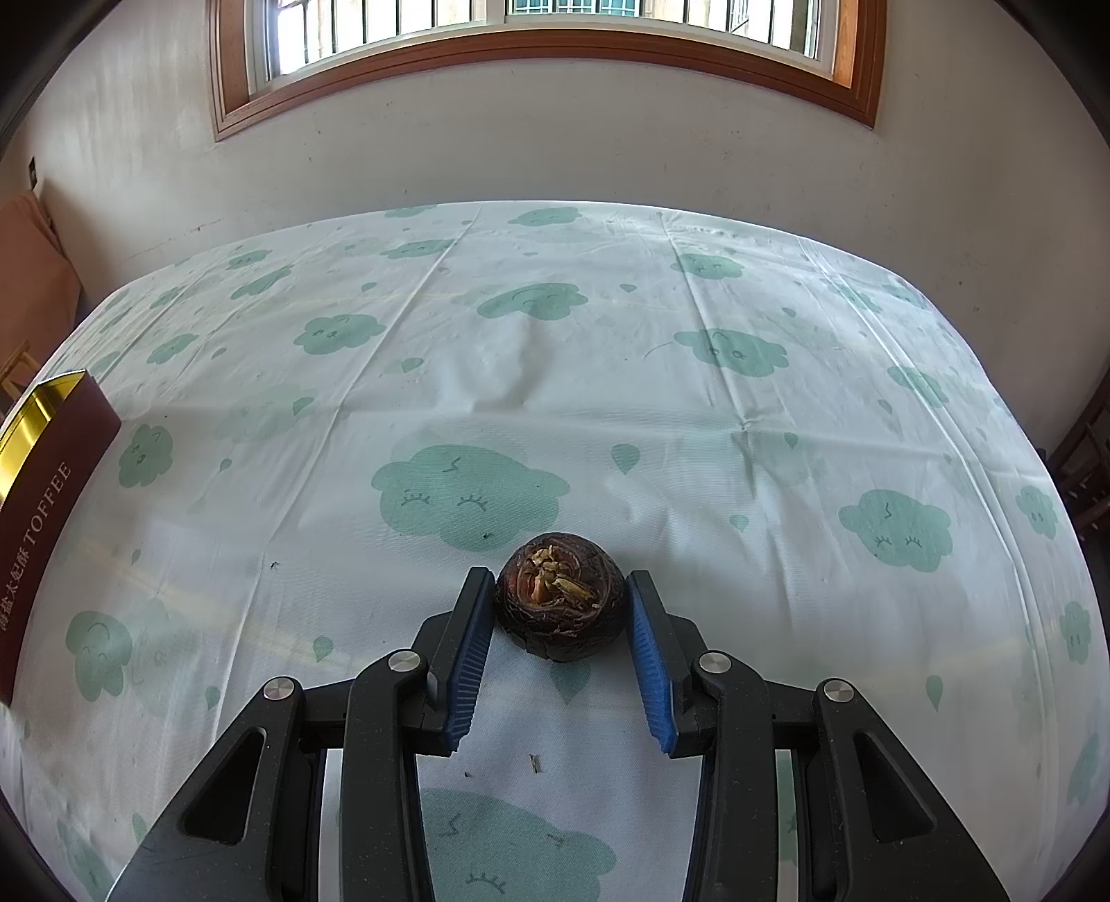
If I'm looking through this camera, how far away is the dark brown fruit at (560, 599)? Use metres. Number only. 0.105
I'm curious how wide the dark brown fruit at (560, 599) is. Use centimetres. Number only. 3.5
